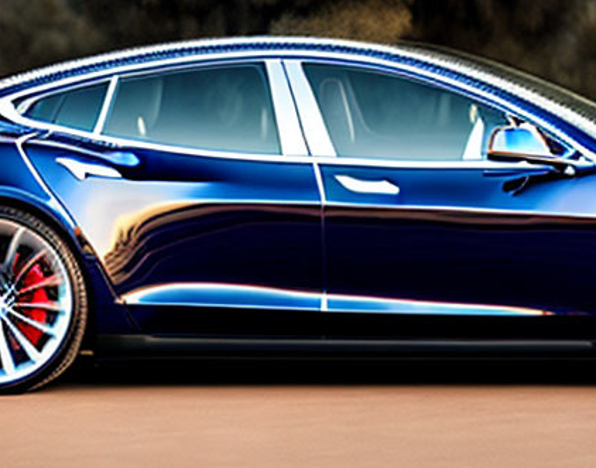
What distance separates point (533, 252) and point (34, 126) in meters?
2.28

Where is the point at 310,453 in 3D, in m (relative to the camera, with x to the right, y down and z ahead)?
(0.04, 0.80, 8.54)

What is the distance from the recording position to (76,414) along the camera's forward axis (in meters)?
9.63

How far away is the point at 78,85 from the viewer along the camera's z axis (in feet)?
34.5

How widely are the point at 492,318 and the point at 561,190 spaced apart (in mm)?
624

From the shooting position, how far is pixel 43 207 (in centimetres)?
1014

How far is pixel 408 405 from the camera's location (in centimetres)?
983

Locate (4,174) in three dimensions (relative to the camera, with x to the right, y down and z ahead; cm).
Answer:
(-127, -26, 1021)

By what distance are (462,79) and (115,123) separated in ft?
5.08

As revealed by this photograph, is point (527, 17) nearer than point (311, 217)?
No

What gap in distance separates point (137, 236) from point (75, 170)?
1.33ft

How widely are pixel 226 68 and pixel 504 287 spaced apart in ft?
5.34

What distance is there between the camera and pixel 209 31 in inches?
1594

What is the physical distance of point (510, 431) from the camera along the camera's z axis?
9004 millimetres

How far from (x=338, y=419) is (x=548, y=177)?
1475mm

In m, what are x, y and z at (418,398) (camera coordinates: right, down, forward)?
(0.52, 0.70, 10.06)

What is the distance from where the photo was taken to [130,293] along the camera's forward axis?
1012cm

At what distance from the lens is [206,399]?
1011cm

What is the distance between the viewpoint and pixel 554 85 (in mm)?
11275

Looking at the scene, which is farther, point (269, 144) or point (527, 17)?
point (527, 17)

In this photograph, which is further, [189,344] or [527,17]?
[527,17]
